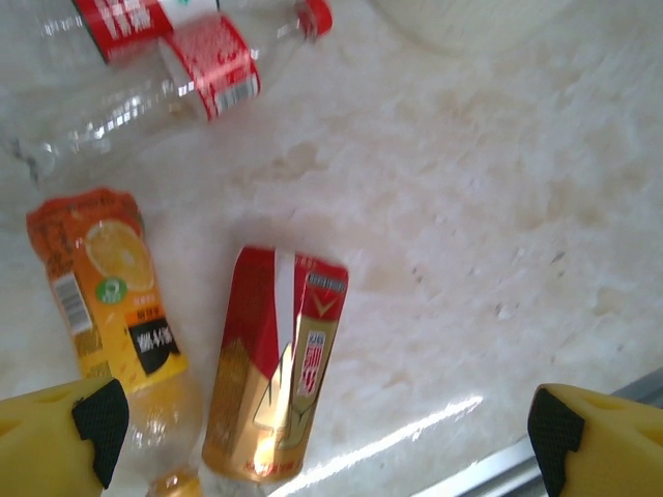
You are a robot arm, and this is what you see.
If something were placed exactly halfway between the barcode at (70, 307) and the red-gold bottle at (280, 362), would it appear to the left of the barcode at (70, 307)? Format: JSON
Answer: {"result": "no"}
If the image is given a quarter turn clockwise, would the red-gold bottle at (280, 362) end up above or below the barcode at (70, 307)? Format: JSON
Answer: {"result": "below"}
After a quarter turn to the right, which edge would the orange bottle at (109, 300) be closer to, the top or bottom? Format: JSON
Answer: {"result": "top"}
